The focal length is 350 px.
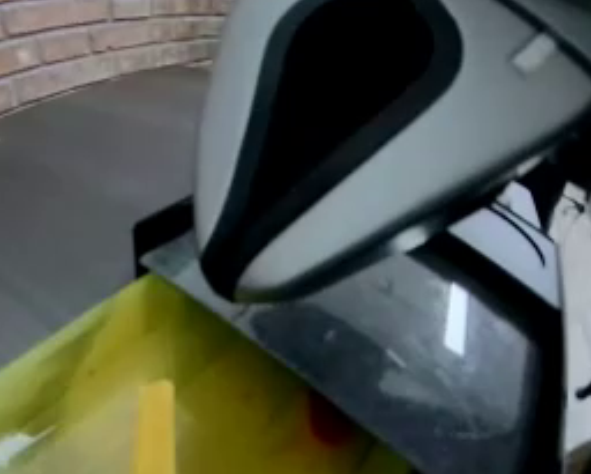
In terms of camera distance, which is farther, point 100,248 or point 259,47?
point 100,248

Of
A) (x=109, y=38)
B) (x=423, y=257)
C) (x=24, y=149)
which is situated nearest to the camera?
(x=423, y=257)

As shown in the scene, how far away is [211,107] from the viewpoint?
0.352 ft

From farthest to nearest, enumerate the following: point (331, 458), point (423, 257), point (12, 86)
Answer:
point (12, 86)
point (423, 257)
point (331, 458)

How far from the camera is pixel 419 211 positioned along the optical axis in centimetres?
8.8

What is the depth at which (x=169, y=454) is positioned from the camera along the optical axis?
0.098m

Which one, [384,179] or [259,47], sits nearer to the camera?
[384,179]

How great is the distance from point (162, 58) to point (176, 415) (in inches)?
32.99

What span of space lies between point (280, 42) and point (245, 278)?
0.229ft

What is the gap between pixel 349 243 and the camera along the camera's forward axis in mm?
89

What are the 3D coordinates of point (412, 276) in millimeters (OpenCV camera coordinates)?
(67, 20, 216)

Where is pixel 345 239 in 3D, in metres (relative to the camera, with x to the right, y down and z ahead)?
(0.012, 0.000, 0.089)

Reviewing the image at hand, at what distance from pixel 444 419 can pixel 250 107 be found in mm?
136

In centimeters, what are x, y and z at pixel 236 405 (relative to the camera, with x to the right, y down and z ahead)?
(-2.6, 8.6, 16.9)

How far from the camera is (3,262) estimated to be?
0.205 metres

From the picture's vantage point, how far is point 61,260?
0.737 feet

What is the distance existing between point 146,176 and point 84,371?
253 mm

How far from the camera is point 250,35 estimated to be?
0.362ft

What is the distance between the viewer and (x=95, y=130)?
0.432m

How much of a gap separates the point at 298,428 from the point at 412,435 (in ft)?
0.213

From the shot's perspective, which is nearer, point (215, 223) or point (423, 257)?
point (215, 223)

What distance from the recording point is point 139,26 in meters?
0.680

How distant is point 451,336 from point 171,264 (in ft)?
0.474
